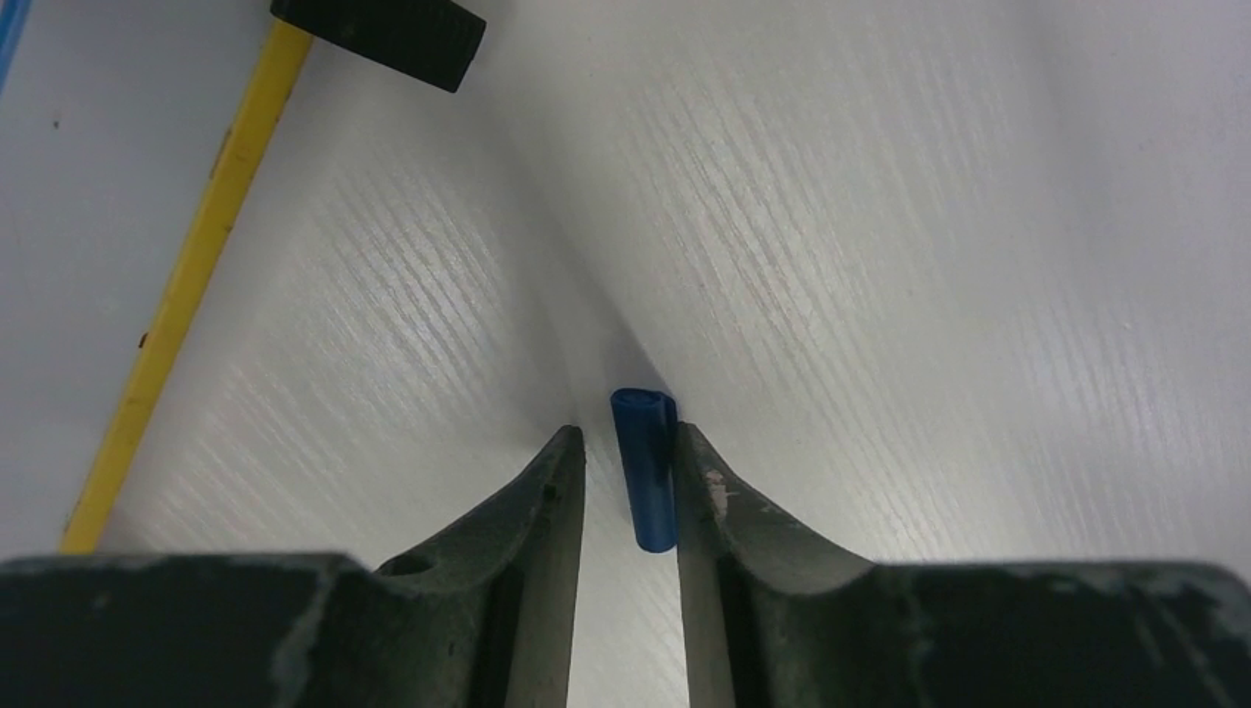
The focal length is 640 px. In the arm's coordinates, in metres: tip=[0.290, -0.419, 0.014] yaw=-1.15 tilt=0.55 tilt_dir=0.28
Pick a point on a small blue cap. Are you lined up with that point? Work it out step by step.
Small blue cap: at (648, 478)
Spot straight below the gripper: (627, 435)
Error right in the picture ≈ 0.005 m
Error up in the picture ≈ -0.009 m
Picture right, in the arm's axes = (cos(yaw), sin(yaw)) = (cos(-1.15), sin(-1.15)) = (0.408, -0.913)
Picture up, in the arm's axes = (-sin(yaw), cos(yaw)) = (0.913, 0.408)
Move = error right × picture right + error up × picture up = 0.005 × (0.408, -0.913) + (-0.009) × (0.913, 0.408) = (-0.006, -0.008) m
New position = tip + move = (0.290, -0.419) + (-0.006, -0.008) = (0.284, -0.427) m
Length of the move = √((-0.006)² + (-0.008)²) = 0.010 m
Lined up (within 0.02 m)? 0.010 < 0.02, so yes
